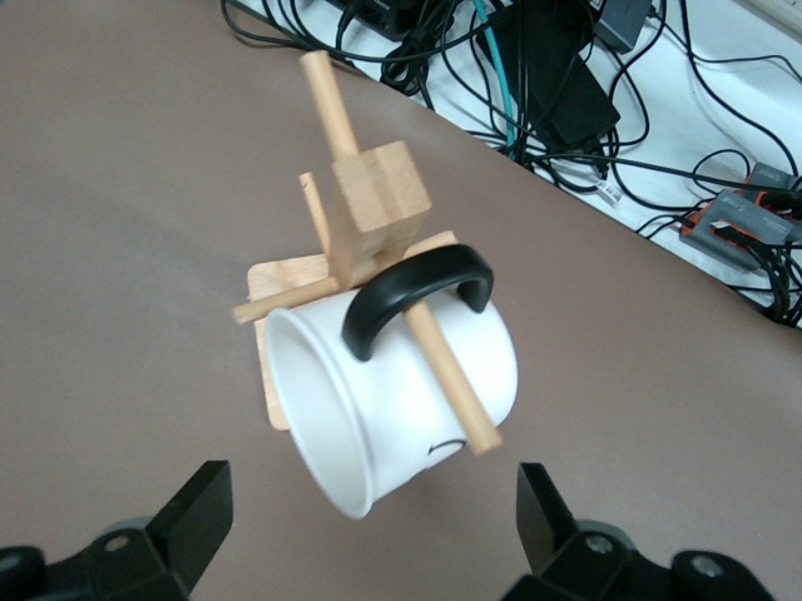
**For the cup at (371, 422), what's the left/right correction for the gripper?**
Approximately 0.2 centimetres left.

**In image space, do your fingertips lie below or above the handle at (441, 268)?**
The fingertips appear below the handle at (441, 268) in the image.

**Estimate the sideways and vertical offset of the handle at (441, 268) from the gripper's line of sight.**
Slide 2.3 centimetres right and 7.4 centimetres up.

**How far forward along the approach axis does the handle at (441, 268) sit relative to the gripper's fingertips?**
The handle at (441, 268) is 1.3 centimetres ahead.

